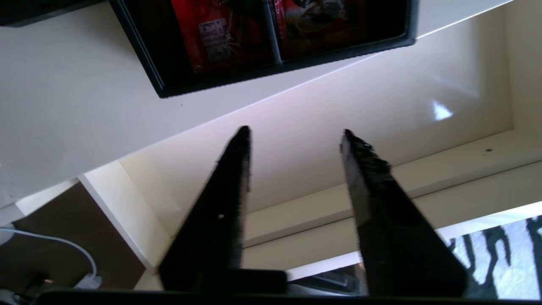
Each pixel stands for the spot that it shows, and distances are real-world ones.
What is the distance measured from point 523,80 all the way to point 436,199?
0.552 feet

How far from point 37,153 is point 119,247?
2.411 ft

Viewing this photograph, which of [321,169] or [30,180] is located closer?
[30,180]

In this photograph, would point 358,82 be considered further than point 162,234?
No

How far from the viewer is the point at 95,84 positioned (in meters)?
0.228

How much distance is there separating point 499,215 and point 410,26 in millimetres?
247

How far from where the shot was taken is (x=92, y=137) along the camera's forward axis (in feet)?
0.819

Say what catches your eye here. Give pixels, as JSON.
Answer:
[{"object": "box", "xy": [274, 44]}]

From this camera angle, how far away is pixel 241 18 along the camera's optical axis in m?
0.201

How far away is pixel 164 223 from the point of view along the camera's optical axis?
0.449 m

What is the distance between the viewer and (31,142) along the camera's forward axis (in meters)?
0.253

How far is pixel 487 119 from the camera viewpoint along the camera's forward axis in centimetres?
35.1

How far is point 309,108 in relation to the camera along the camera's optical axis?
13.88 inches

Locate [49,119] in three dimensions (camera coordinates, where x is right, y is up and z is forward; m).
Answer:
(-0.201, 0.030, 0.243)

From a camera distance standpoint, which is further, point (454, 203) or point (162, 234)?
point (162, 234)

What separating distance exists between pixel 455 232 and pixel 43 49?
42.6cm

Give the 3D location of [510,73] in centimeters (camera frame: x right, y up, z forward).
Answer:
(28.5, 9.6, 32.4)

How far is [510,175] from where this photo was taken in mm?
313
